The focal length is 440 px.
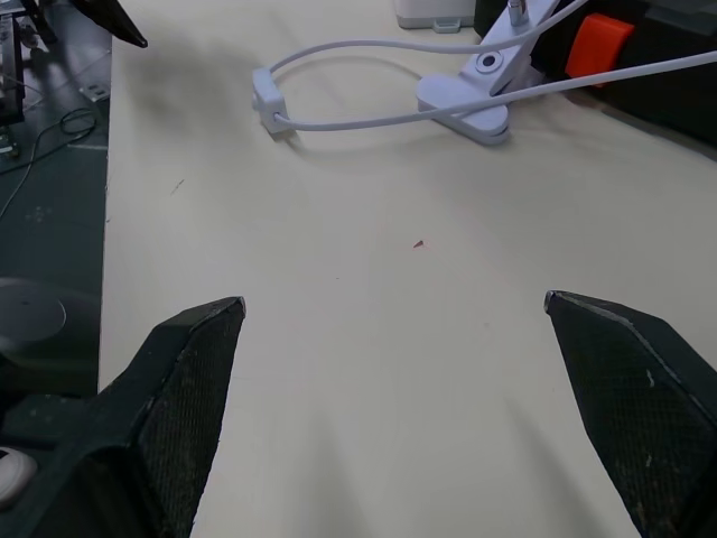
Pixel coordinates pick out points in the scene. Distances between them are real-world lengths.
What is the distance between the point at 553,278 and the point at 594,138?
5.21 inches

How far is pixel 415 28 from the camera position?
402 mm

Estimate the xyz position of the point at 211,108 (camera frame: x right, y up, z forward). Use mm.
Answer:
(-105, 119, 327)

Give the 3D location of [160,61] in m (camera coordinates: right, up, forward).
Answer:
(-0.164, 0.177, 0.373)

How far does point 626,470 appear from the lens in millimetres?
72

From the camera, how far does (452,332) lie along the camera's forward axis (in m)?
0.208

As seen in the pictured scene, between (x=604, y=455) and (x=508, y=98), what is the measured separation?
0.868 ft

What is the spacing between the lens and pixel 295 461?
172 millimetres

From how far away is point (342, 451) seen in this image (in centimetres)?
17.5

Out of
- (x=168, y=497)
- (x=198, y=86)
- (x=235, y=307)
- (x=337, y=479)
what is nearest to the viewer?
(x=168, y=497)

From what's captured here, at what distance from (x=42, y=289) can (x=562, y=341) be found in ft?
1.397

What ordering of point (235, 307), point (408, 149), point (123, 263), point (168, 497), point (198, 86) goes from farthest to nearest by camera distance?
point (198, 86)
point (408, 149)
point (123, 263)
point (235, 307)
point (168, 497)

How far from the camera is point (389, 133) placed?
303mm

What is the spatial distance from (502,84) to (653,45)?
88mm

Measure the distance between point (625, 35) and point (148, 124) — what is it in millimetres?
323

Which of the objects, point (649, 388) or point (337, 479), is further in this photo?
point (337, 479)

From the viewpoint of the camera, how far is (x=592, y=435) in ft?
0.271

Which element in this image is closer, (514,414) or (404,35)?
(514,414)

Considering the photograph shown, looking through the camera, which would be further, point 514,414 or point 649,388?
point 514,414

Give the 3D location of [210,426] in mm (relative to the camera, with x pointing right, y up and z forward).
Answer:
(-26, -28, 79)

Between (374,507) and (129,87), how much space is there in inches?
13.78

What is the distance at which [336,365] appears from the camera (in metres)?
0.198

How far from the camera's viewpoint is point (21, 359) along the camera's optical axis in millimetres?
341
